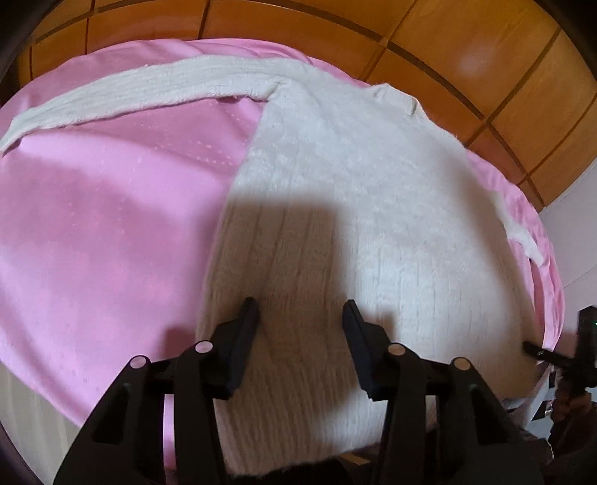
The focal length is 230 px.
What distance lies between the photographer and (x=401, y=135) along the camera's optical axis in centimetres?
28.6

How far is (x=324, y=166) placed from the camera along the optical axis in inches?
7.17

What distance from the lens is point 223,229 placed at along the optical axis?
121mm

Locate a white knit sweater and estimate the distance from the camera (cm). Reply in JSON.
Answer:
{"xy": [335, 209], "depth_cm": 16.0}

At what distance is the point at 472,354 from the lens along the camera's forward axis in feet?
0.461

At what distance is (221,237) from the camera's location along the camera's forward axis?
118mm

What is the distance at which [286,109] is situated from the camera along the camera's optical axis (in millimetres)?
210

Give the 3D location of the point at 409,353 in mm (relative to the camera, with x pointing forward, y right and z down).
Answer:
(70, 41, 38)

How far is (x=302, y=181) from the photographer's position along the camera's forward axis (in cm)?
16.0

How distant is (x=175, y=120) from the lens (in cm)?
16.8

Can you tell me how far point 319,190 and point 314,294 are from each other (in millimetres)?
77

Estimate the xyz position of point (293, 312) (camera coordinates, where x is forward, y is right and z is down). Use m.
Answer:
(0.118, -0.002, 0.033)

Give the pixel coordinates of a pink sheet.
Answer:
(104,224)

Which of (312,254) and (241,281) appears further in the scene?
(312,254)

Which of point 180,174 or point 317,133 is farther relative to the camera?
point 317,133

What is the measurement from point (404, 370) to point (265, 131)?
200 mm

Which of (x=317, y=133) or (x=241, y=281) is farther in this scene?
(x=317, y=133)

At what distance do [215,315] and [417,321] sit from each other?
0.130 meters

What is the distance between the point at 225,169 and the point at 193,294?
9.4 cm
